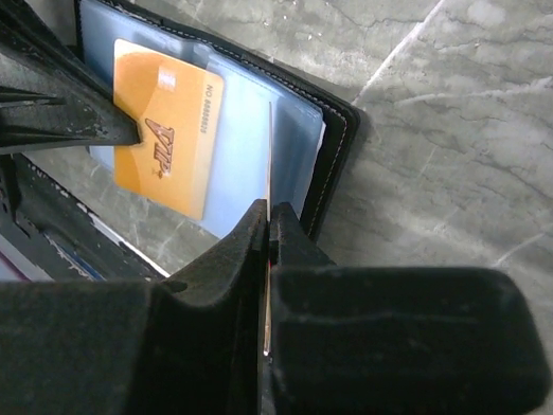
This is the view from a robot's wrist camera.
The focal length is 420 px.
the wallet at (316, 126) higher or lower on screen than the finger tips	Higher.
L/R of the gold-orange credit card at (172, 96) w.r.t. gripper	Left.
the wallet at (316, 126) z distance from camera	6 in.
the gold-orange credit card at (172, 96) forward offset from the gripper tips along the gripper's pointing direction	2 in.
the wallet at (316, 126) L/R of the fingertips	Right.
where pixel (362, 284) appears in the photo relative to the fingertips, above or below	Below.
